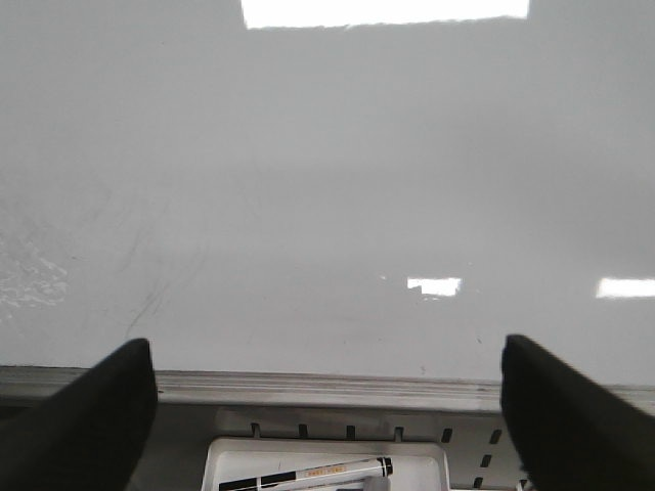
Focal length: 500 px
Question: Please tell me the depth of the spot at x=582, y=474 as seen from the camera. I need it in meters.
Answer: 0.080 meters

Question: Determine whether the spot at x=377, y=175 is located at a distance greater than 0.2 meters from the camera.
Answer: yep

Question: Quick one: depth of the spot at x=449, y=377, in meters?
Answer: 0.306 meters

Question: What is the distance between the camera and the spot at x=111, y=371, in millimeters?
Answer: 92 millimeters

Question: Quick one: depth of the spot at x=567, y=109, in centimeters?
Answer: 29.9 centimeters

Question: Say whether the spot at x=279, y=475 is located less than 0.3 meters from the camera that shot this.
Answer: nope

